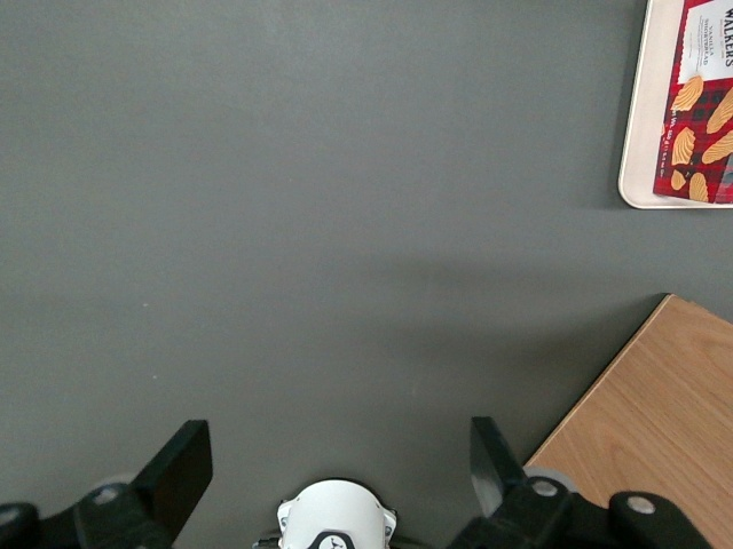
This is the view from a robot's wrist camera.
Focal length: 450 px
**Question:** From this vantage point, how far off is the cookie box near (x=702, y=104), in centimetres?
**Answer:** approximately 46.9 cm

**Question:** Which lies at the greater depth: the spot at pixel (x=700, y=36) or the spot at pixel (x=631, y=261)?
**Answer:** the spot at pixel (x=631, y=261)

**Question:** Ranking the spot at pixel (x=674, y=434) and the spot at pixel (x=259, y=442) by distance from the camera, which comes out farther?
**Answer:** the spot at pixel (x=259, y=442)

